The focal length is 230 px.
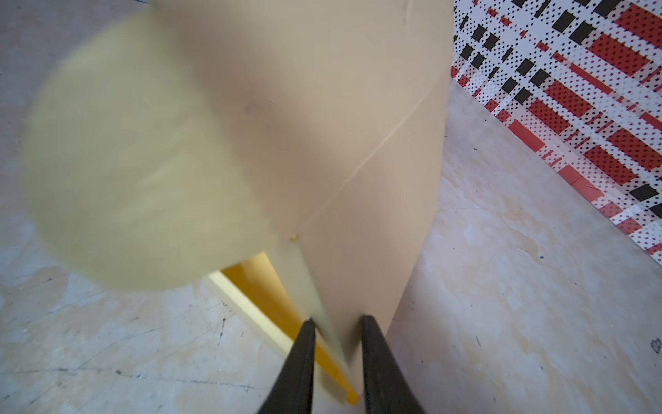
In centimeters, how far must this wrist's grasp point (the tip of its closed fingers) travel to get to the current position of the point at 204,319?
9.5

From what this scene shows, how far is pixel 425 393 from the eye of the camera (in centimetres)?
15.5

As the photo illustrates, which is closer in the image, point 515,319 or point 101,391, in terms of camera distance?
point 101,391

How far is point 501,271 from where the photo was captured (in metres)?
0.231

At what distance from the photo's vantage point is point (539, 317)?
21.4 centimetres

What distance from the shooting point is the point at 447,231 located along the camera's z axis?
0.783ft

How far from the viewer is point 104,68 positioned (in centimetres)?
3.5

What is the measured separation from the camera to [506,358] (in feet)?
0.604

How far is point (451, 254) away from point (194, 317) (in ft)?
0.706

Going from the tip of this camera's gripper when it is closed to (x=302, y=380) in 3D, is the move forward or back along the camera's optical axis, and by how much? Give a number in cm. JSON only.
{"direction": "back", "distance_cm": 3.0}

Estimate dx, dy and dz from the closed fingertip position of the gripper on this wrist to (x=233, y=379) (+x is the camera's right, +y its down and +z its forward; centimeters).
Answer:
(-5.7, 4.4, 3.7)

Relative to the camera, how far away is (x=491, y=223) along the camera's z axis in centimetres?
26.5

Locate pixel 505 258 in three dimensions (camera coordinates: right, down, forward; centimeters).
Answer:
(17.7, 5.6, 24.2)

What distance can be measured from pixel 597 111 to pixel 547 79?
3.46 inches

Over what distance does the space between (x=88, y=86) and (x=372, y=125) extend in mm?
71

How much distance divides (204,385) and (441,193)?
0.860ft

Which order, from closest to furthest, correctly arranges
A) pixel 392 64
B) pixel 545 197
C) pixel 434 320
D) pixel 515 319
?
pixel 392 64 → pixel 434 320 → pixel 515 319 → pixel 545 197

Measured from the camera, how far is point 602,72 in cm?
34.9

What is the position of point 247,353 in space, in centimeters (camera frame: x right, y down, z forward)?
(-5.3, 8.5, 13.9)

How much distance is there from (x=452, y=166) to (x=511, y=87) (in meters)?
0.284

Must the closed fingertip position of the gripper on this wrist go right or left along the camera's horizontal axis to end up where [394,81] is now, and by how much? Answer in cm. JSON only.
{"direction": "right", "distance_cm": 2.4}

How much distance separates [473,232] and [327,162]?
0.787 ft

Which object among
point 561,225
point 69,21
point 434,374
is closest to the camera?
point 434,374

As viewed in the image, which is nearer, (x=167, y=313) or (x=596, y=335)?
(x=167, y=313)

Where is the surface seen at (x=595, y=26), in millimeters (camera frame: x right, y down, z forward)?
(384, -243, 341)

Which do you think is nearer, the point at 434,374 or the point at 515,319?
the point at 434,374

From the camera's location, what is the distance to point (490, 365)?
6.98 inches
